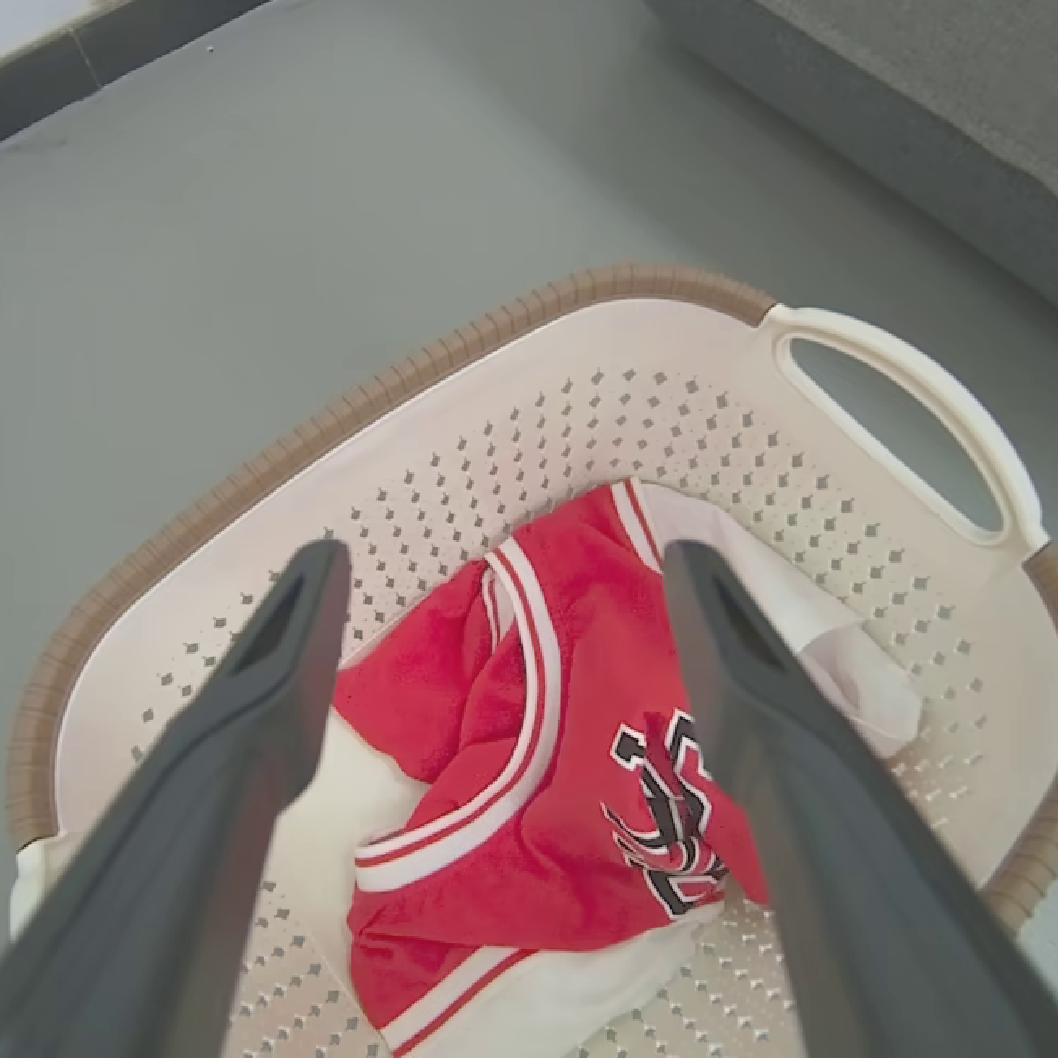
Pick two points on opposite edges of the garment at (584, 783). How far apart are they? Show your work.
Real size ≈ 18.5 cm
Endpoints: (430, 594), (698, 922)
Apparent size = √((698 - 430)² + (922 - 594)²) = 424 px
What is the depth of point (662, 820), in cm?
29.0
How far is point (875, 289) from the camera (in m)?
0.530
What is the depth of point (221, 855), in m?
0.068
